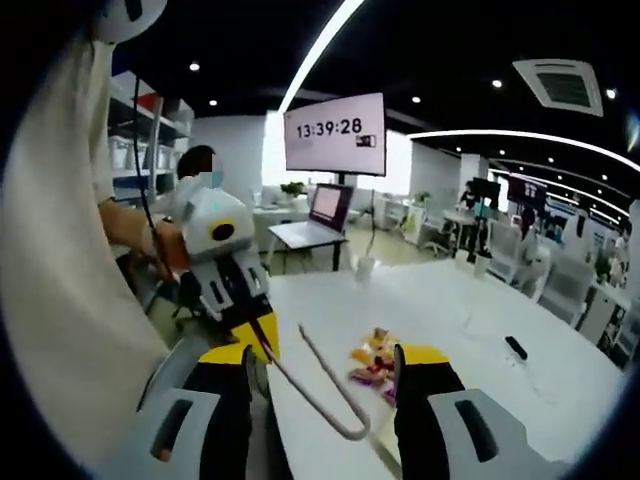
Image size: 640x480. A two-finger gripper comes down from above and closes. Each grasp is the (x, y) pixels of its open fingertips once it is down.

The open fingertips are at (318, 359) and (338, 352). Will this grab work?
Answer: No

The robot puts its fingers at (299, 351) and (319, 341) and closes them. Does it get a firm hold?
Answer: Yes

